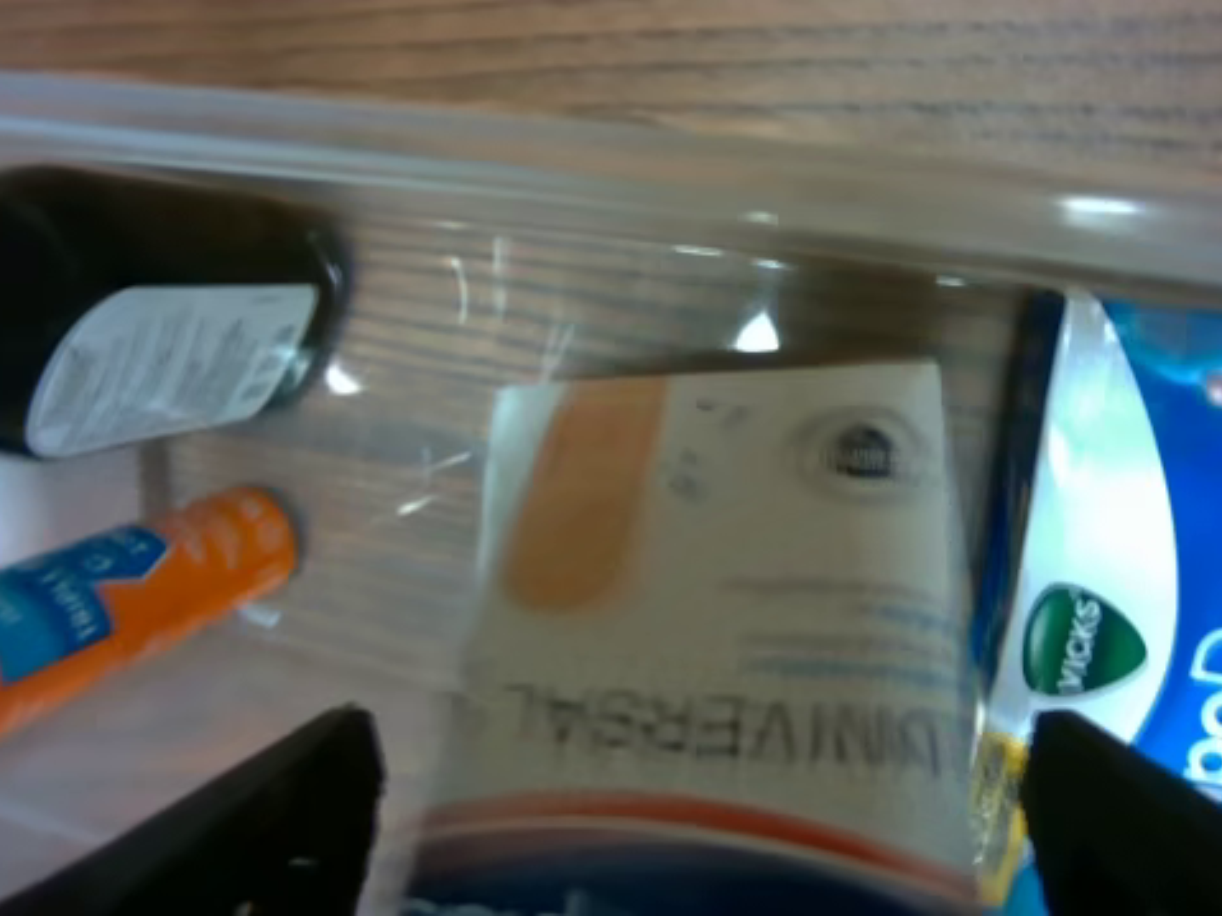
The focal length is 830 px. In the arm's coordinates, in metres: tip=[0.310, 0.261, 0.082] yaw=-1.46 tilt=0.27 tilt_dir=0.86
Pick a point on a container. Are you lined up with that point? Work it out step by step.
Container: at (580, 248)
Going straight down, the gripper lands at: (687, 757)
Gap right in the image ≈ -0.043 m
Gap up in the image ≈ 0.058 m
Image right, in the arm's axes = (cos(yaw), sin(yaw)) = (cos(-1.46), sin(-1.46)) = (0.111, -0.994)
Image up, in the arm's axes = (-sin(yaw), cos(yaw)) = (0.994, 0.111)
Move = gap right · image right + gap up · image up = -0.043 · (0.111, -0.994) + 0.058 · (0.994, 0.111) = (0.053, 0.049) m
New position = tip + move = (0.310, 0.261) + (0.053, 0.049) = (0.363, 0.310) m
Distance to move = √(0.053² + 0.049²) = 0.072 m
Lined up (within 0.02 m)? 0.072 ≥ 0.02, so no
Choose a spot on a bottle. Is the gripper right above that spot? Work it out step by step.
Bottle: at (110, 304)
Going straight down, the gripper lands at: (687, 757)
Gap right in the image ≈ -0.103 m
Gap up in the image ≈ 0.049 m
Image right, in the arm's axes = (cos(yaw), sin(yaw)) = (cos(-1.46), sin(-1.46)) = (0.111, -0.994)
Image up, in the arm's axes = (-sin(yaw), cos(yaw)) = (0.994, 0.111)
Move = gap right · image right + gap up · image up = -0.103 · (0.111, -0.994) + 0.049 · (0.994, 0.111) = (0.037, 0.108) m
New position = tip + move = (0.310, 0.261) + (0.037, 0.108) = (0.347, 0.369) m
Distance to move = √(0.037² + 0.108²) = 0.114 m
Lined up (within 0.02 m)? 0.114 ≥ 0.02, so no
